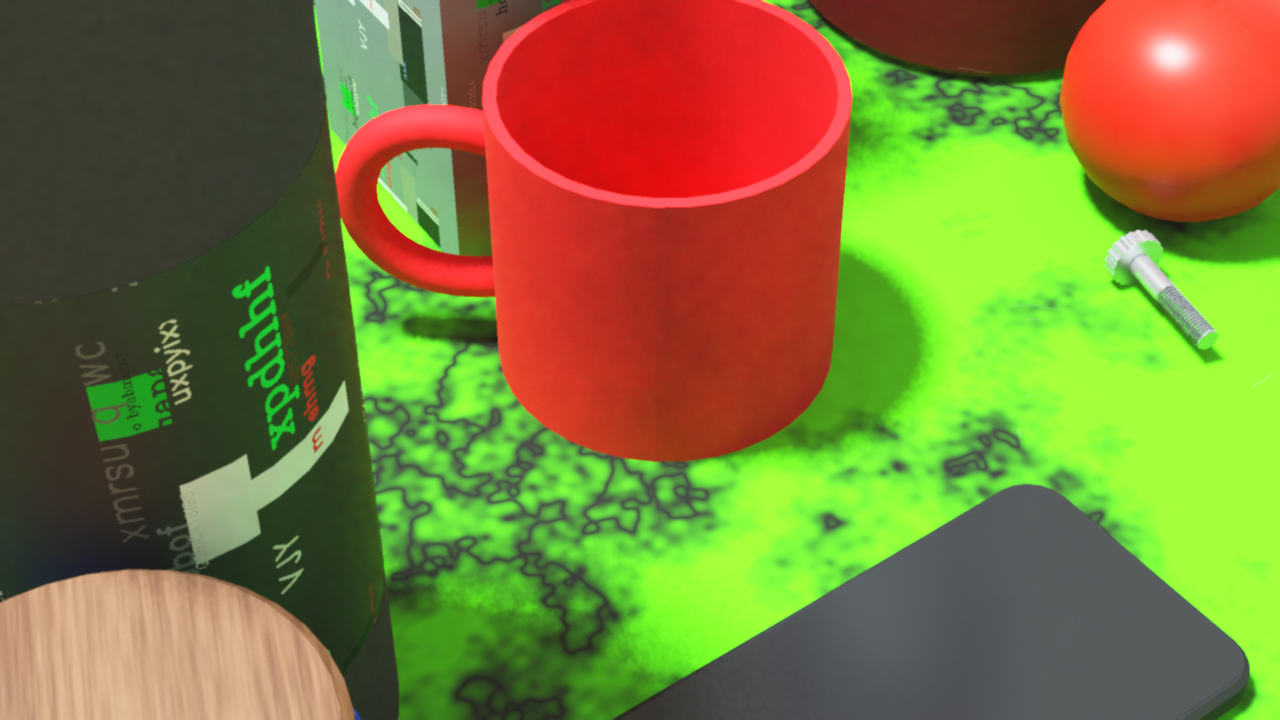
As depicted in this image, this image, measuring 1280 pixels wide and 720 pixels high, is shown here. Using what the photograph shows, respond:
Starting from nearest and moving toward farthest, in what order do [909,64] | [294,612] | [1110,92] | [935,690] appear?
[294,612] → [935,690] → [1110,92] → [909,64]

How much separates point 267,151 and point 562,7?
0.191 meters

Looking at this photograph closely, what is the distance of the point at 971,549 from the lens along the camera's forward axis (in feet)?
1.592

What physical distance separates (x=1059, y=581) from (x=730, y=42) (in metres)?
0.149

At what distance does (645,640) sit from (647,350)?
0.210 feet

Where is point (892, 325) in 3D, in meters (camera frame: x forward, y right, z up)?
(0.549, 0.062, 0.009)

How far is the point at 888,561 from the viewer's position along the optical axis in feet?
1.584

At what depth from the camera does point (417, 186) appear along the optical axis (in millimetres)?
566

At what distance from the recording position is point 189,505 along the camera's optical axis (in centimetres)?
36.3

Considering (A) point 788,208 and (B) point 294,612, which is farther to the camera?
(A) point 788,208

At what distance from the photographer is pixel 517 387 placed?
0.528 metres

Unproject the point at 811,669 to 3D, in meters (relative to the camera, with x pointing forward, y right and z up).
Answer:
(0.461, 0.036, -0.064)

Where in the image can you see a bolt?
(1144,269)

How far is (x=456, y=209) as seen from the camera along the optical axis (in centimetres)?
55.0

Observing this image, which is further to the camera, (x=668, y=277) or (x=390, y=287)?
(x=390, y=287)

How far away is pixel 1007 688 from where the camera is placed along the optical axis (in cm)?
45.8

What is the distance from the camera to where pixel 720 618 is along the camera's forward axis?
48.2 centimetres

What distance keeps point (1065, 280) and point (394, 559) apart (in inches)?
7.35
